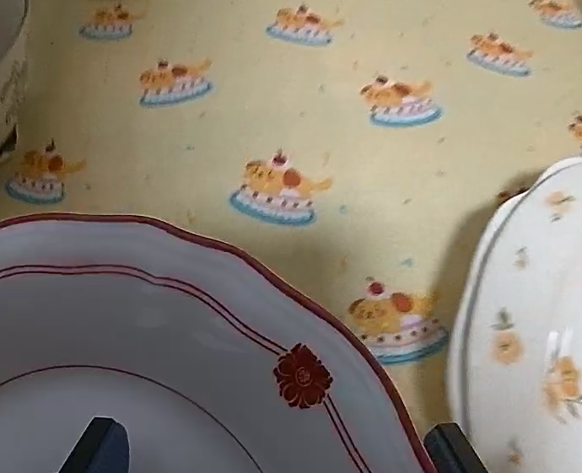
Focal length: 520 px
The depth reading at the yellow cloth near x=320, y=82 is 27 centimeters.
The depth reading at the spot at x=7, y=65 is 19 centimeters.
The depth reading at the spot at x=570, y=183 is 19 centimeters.
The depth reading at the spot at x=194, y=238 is 12 centimeters.
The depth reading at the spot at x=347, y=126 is 25 centimeters.
